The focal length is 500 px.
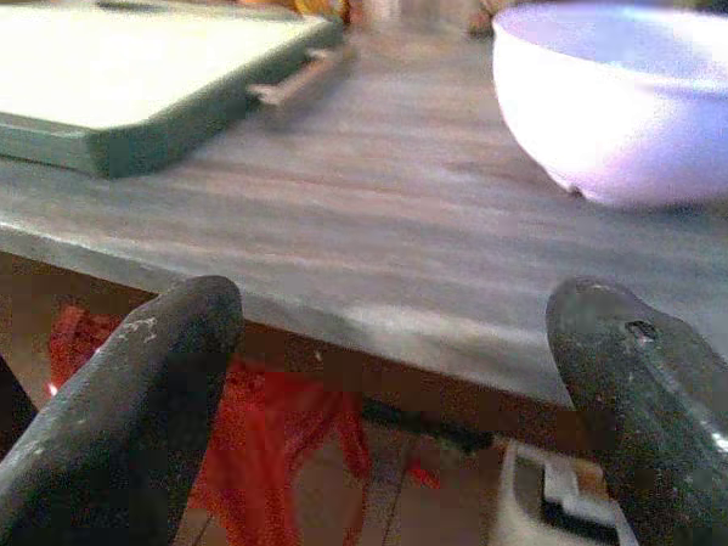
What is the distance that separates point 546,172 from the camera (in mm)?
242

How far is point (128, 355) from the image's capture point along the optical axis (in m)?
0.067

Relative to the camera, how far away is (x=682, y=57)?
242 millimetres

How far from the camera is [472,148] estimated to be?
262 millimetres

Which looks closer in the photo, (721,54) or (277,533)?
(721,54)

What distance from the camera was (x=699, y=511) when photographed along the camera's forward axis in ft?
0.188

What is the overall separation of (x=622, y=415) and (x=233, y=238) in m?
0.149

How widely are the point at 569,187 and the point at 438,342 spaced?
11.2 cm

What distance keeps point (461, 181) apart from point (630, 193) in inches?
2.93

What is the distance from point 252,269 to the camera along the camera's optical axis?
0.573 ft

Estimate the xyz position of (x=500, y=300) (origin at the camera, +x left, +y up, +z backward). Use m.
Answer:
(-0.045, -0.009, -0.165)

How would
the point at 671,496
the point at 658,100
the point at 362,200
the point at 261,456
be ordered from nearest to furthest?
the point at 671,496 < the point at 658,100 < the point at 362,200 < the point at 261,456

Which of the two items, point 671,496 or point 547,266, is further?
point 547,266

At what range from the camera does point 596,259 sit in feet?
0.612

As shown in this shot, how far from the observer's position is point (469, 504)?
0.822 meters

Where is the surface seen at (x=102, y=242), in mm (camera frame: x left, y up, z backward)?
(96, 11, -181)

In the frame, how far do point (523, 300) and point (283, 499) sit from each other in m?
0.436

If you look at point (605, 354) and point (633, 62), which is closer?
point (605, 354)

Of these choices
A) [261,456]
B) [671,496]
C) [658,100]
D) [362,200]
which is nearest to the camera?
[671,496]

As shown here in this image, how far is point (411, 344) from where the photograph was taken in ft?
0.510

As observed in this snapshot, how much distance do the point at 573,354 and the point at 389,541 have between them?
2.665 feet

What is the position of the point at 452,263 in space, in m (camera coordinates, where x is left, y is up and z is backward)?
(-0.033, 0.004, -0.182)

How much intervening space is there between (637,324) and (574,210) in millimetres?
148
